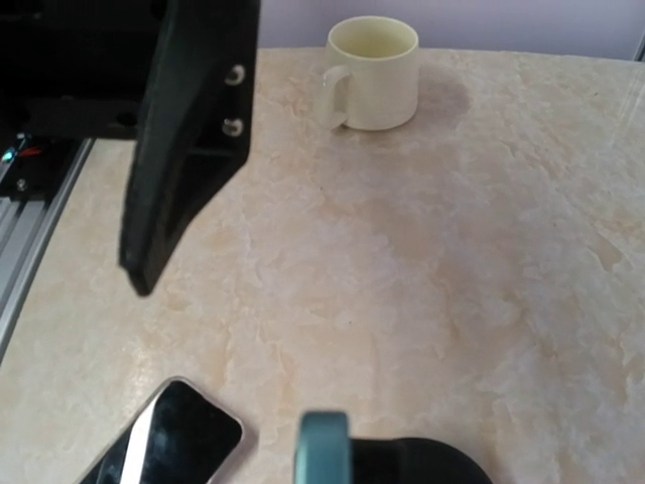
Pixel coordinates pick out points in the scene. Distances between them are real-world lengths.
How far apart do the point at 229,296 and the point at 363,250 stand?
118 mm

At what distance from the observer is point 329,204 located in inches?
18.38

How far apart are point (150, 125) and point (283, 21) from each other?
611 millimetres

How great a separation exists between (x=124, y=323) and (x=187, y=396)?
92 millimetres

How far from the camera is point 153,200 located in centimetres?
11.1

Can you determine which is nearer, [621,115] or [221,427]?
[221,427]

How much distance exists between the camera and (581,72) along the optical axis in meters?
0.600

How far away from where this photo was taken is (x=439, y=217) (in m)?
0.452

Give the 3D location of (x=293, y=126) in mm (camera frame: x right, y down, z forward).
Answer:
(-25, -123, 540)

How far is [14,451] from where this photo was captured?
0.327 m

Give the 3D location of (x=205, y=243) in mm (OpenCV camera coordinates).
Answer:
(-98, 1, 443)

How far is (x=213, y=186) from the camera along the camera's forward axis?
0.154m

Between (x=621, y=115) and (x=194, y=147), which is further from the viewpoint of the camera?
(x=621, y=115)

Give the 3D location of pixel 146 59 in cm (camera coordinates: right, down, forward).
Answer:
(-5.3, -5.7, 15.1)

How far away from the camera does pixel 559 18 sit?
638mm

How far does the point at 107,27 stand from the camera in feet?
0.445

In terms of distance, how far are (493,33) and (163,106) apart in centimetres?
66.8

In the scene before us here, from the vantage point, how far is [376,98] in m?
0.496

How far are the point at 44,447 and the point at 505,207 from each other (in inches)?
16.94

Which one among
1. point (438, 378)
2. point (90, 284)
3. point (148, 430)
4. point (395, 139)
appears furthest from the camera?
point (395, 139)

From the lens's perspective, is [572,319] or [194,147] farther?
[572,319]

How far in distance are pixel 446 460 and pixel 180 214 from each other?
0.256 m

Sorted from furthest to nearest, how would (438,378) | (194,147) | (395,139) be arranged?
(395,139)
(438,378)
(194,147)
